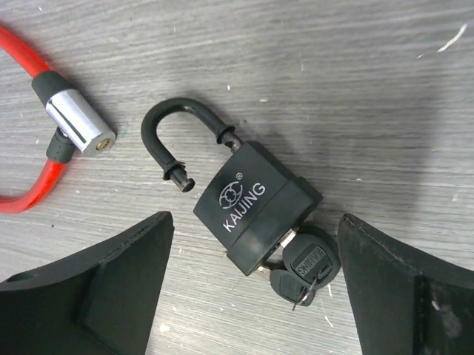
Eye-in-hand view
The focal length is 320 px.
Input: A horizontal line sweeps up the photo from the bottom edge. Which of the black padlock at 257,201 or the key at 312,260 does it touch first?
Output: the key
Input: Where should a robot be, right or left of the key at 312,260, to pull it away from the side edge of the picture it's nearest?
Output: left
